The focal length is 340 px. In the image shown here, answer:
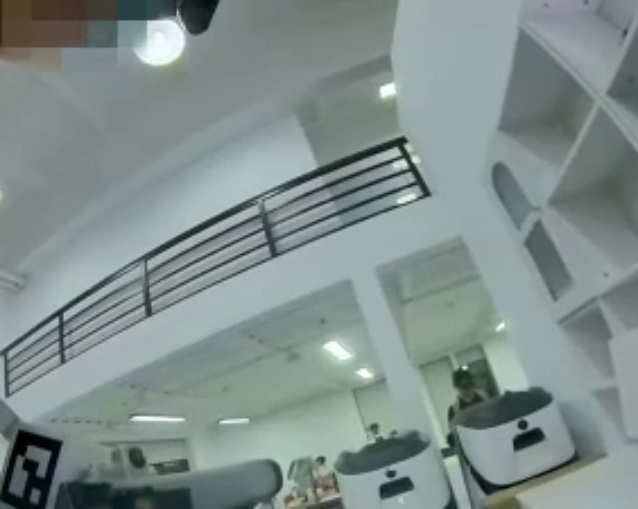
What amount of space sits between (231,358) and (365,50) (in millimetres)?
3969

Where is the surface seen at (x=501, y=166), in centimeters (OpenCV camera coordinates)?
(63.6, -33.7, 116.3)

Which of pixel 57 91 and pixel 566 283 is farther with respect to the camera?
pixel 57 91

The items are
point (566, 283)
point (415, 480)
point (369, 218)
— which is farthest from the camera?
point (369, 218)

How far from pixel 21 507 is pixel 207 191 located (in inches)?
166.34

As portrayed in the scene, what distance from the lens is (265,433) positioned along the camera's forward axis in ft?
17.11

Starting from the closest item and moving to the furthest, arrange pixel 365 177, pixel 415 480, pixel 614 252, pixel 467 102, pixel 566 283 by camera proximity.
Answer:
1. pixel 614 252
2. pixel 566 283
3. pixel 415 480
4. pixel 467 102
5. pixel 365 177

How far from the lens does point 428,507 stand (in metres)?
1.25

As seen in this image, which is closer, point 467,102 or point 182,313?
point 467,102

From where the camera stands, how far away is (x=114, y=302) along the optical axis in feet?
12.60

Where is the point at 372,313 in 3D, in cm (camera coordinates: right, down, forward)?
(42.4, 45.6, 266.8)

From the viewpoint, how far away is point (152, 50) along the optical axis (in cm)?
328.9

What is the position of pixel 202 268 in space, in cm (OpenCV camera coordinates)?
(-123.3, 11.3, 357.0)

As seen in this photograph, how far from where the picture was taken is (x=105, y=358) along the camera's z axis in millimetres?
3335

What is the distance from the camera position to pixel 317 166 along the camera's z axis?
3.79 m

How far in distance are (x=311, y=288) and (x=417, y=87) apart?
5.842 feet

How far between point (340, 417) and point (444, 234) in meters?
3.68

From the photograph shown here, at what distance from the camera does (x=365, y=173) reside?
11.166ft

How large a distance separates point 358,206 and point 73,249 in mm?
4246

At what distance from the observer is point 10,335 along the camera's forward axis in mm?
4442

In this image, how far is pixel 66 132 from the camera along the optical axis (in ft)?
11.98

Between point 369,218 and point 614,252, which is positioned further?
point 369,218

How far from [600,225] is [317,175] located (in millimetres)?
2906
